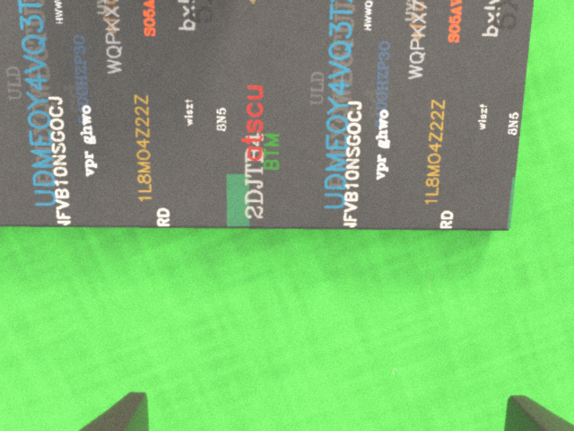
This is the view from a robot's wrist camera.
As far as I can tell, the point at 497,268 is 18.7 cm from the camera.
The distance from the camera to the point at 337,136 is 16.5 cm.
Relative to the camera, the point at 531,193 sits at a depth of 18.2 cm.
Taking depth into account, the point at 337,136 and the point at 531,193 are 7.0 cm apart.
